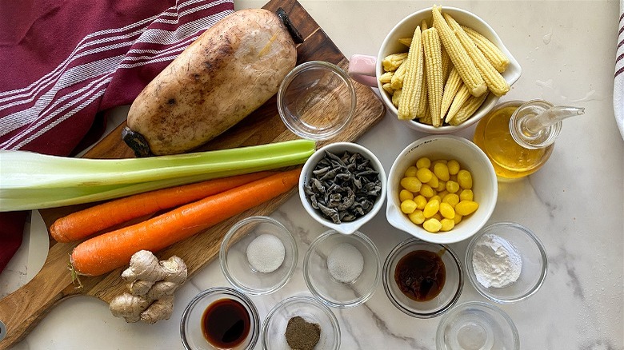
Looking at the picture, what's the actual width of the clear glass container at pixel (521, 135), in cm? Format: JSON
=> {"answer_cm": 6.4}
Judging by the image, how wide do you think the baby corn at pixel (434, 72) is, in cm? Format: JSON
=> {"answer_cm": 1.3}
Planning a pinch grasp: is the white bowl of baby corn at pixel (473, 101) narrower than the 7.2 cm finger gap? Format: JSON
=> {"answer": false}
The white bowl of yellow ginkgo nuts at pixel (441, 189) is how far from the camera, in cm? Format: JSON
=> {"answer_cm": 66.7}
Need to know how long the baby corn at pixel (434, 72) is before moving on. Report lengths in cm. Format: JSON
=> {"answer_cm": 7.8}
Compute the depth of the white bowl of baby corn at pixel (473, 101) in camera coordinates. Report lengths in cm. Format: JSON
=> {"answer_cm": 62.2}
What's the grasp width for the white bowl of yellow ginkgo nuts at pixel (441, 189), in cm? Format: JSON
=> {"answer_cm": 9.3}
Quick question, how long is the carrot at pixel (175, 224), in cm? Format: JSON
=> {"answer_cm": 21.5}
